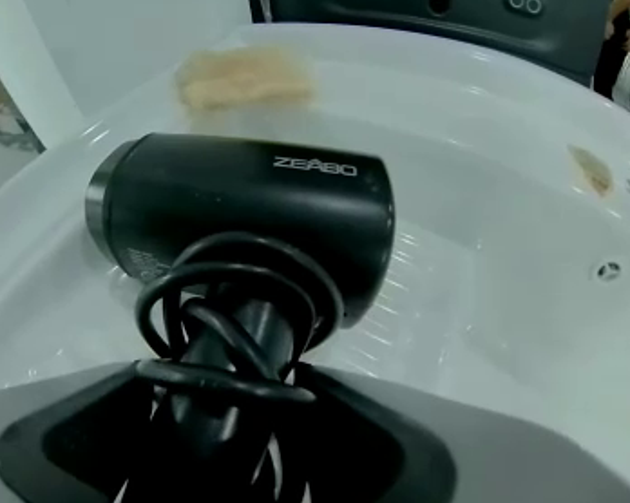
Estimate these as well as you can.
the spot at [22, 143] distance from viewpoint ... 25 cm
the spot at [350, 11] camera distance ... 33 cm
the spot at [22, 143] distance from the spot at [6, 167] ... 5 cm
